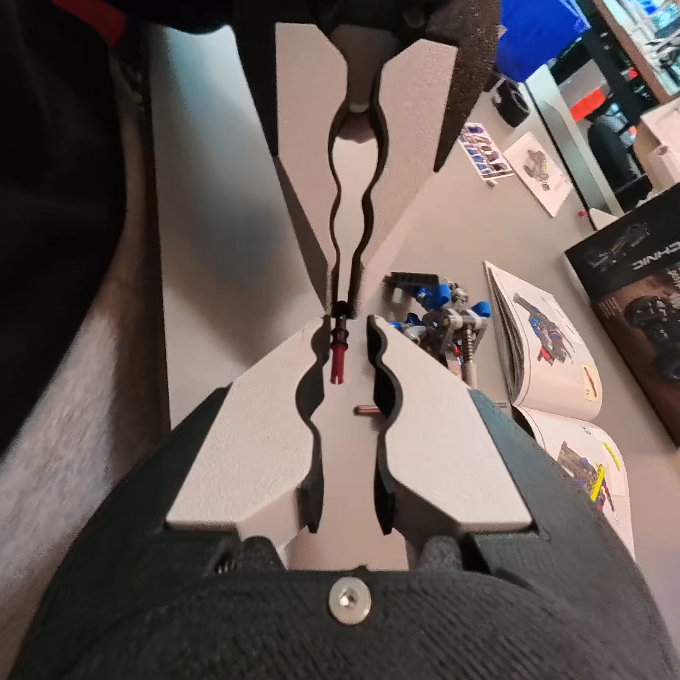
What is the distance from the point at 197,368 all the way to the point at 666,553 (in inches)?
15.88

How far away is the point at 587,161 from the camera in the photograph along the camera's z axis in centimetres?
65.3

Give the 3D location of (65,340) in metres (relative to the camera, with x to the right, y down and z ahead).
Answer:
(-0.123, 0.001, 0.164)

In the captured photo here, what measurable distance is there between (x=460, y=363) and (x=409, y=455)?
14.2 cm

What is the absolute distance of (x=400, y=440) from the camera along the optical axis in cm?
7.8

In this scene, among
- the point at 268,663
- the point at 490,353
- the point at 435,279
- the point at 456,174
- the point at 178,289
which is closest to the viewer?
the point at 268,663

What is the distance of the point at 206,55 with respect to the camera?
0.820ft

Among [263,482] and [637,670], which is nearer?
[637,670]

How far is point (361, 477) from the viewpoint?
0.183 meters

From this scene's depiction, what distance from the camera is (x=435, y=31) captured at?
12.7 cm

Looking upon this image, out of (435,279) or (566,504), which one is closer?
(566,504)

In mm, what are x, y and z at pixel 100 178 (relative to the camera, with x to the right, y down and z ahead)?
(-117, -79, 183)

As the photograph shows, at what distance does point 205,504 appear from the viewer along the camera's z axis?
66mm

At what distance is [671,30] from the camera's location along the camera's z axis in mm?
1556

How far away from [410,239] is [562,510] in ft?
0.814

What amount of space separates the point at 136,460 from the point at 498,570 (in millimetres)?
195

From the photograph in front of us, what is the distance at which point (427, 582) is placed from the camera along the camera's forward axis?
0.164 ft
